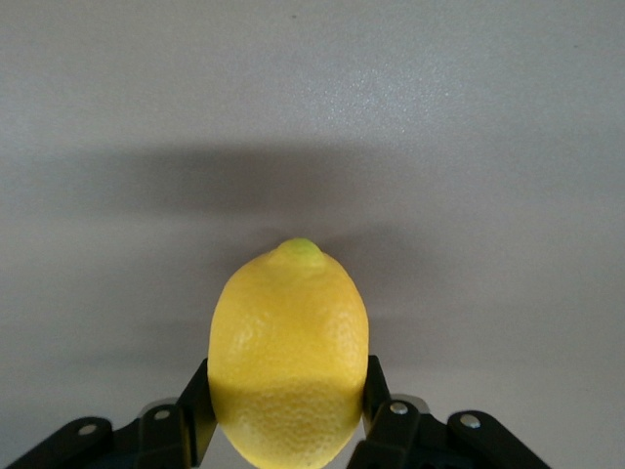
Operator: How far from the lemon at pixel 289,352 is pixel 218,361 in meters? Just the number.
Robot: 0.027
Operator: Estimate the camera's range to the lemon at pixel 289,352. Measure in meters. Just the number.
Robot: 0.128
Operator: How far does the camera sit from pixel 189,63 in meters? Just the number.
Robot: 0.154
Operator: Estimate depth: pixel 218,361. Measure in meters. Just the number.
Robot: 0.134
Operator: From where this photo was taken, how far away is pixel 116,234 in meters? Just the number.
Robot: 0.172
